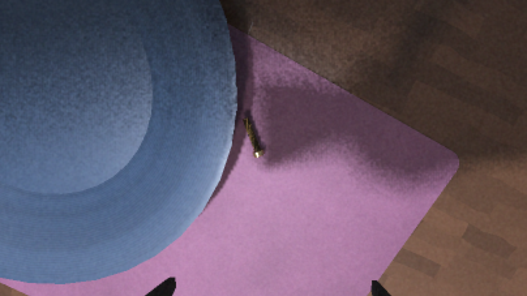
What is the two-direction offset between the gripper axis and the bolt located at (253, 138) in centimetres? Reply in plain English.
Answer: 1.7 centimetres left and 3.2 centimetres up should do it.
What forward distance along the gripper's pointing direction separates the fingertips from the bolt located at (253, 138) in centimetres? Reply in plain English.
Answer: Around 7.0 centimetres forward.
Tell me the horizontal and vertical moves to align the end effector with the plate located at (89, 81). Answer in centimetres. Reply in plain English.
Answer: Move the gripper 10.1 centimetres left and 6.2 centimetres up.
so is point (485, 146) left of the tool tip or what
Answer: no
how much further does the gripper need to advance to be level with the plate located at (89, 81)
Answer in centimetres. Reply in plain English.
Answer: Approx. 7.2 centimetres.
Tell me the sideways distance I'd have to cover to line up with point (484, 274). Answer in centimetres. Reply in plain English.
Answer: I'd say 11.6 centimetres right.
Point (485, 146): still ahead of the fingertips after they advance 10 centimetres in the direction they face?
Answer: no
